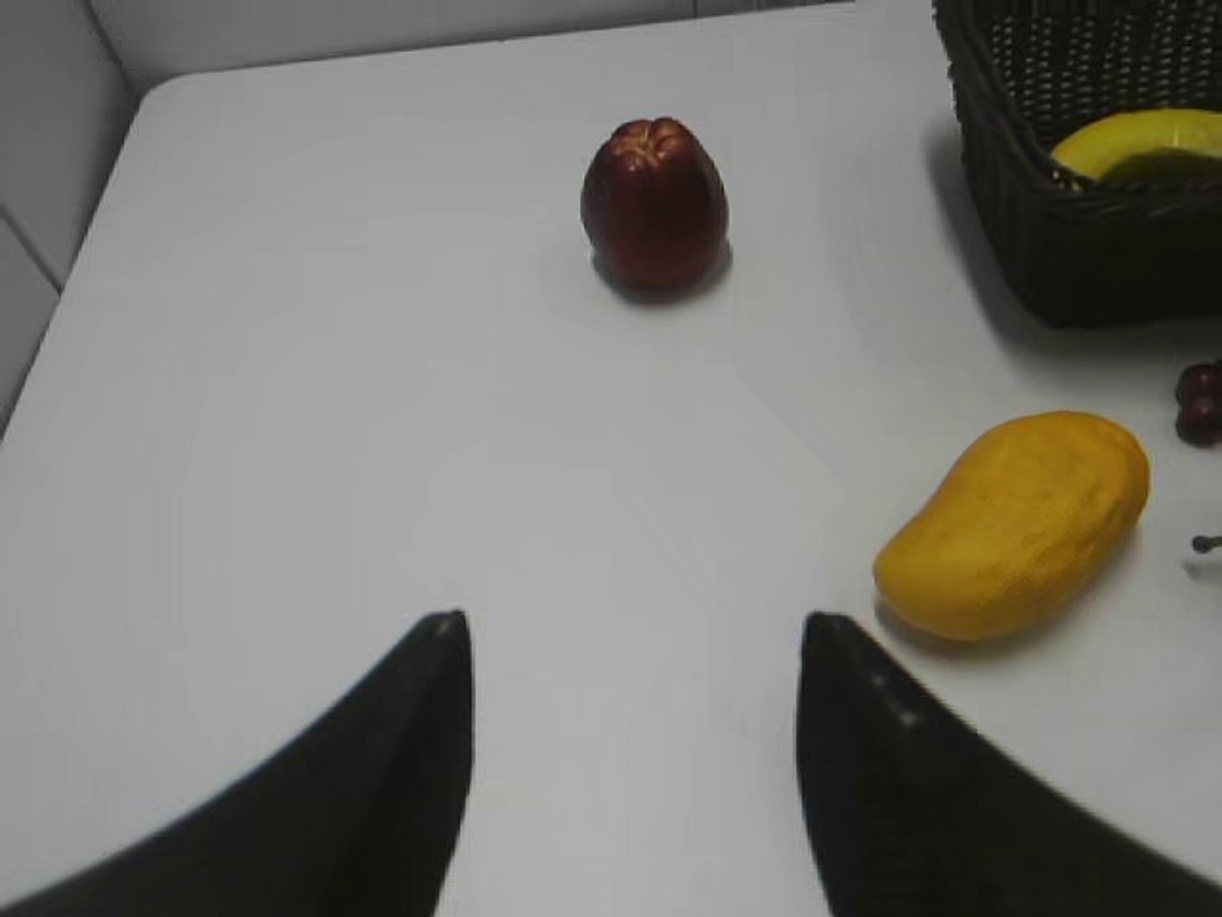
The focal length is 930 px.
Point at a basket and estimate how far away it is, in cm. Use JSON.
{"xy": [1089, 249], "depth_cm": 40.2}
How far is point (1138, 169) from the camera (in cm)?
45.6
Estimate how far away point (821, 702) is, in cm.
10.6
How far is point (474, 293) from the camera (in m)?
0.504
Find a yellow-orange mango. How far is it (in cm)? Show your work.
Position in the image: (1016, 522)
Opposite edges: (927, 635), (1110, 420)
Span in the image = √((1110 − 927)² + (635 − 420)²) = 282 px
Physical span ≈ 11.0 cm
Distance from the camera = focal length × physical span ÷ span in the image = 930 × 11.0 ÷ 282 = 36.3 cm
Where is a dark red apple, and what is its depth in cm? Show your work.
Position in the image: (655, 205)
Opposite edges: (629, 123), (681, 297)
Span in the image = √((681 − 629)² + (297 − 123)²) = 182 px
Physical span ≈ 9.4 cm
Distance from the camera = focal length × physical span ÷ span in the image = 930 × 9.4 ÷ 182 = 48.0 cm
